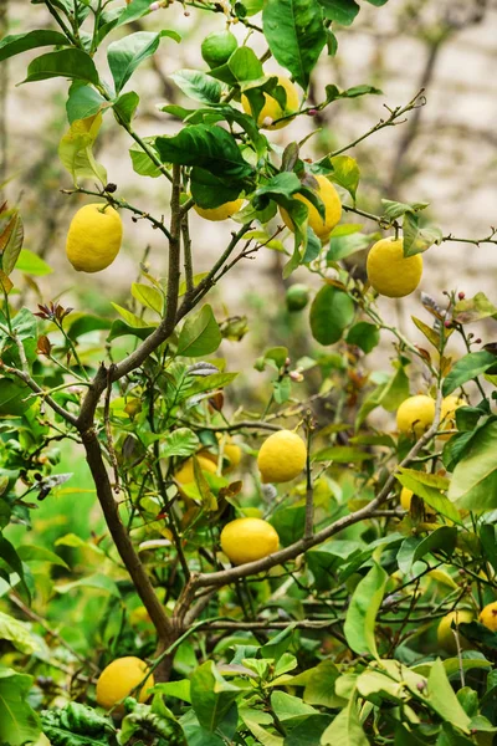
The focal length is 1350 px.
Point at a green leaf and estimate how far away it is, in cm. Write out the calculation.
Pixel: (205, 151)
Edge pixels: (157, 138), (251, 167)
Span in pixels = √((251 - 157)² + (167 - 138)²) = 98 px
Physical span ≈ 9.9 cm
Distance from the camera = focal length · physical span / span in pixels = 1350 · 9.9 / 98 = 136.4 cm
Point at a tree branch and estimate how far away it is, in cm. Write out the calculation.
Pixel: (323, 532)
Edge pixels: (194, 587), (437, 428)
Span in pixels = √((437 - 194)² + (587 - 428)²) = 290 px
Physical span ≈ 36.4 cm
Distance from the camera = focal length · physical span / span in pixels = 1350 · 36.4 / 290 = 169.4 cm
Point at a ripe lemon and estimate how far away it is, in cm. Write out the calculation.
Pixel: (93, 238)
Edge pixels: (83, 271), (104, 205)
Span in pixels = √((104 - 83)² + (271 - 205)²) = 69 px
Physical span ≈ 8.0 cm
Distance from the camera = focal length · physical span / span in pixels = 1350 · 8.0 / 69 = 156.5 cm
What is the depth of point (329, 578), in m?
1.838
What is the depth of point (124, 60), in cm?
146.4
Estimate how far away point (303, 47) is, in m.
1.418
